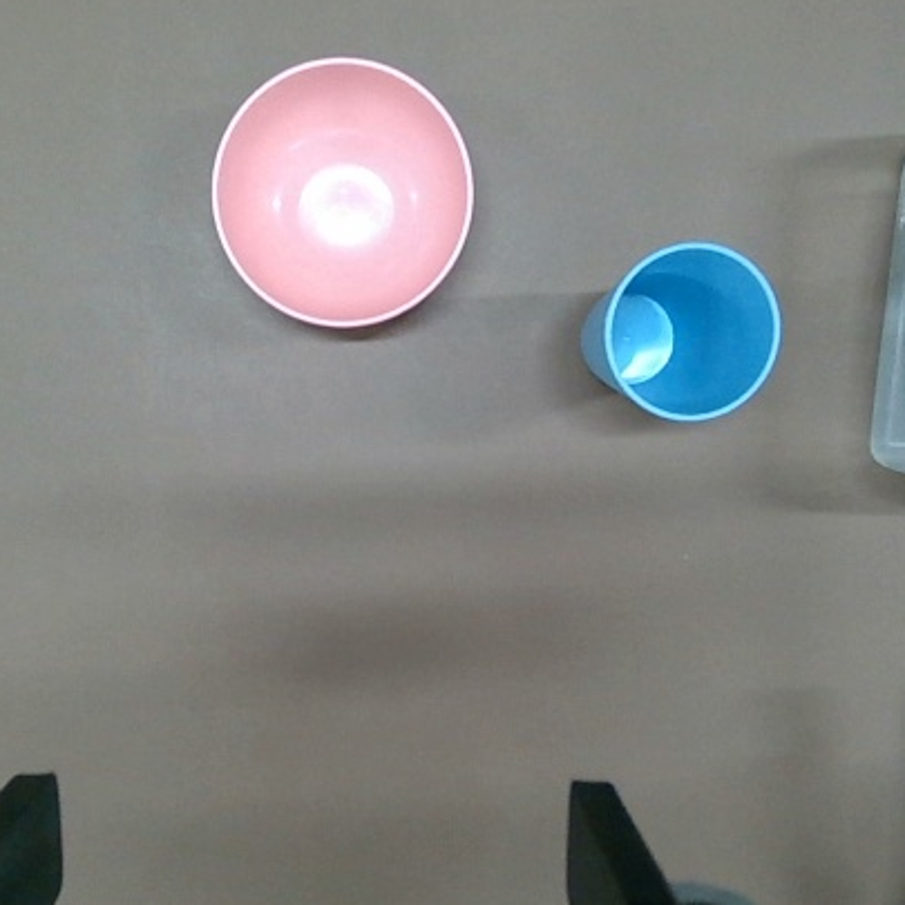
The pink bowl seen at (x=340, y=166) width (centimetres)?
approximately 13.5 centimetres

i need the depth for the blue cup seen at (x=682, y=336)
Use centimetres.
approximately 49.4 centimetres

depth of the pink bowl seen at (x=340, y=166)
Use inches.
approximately 18.9 inches

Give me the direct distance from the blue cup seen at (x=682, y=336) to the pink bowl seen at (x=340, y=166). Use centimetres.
approximately 21.6 centimetres

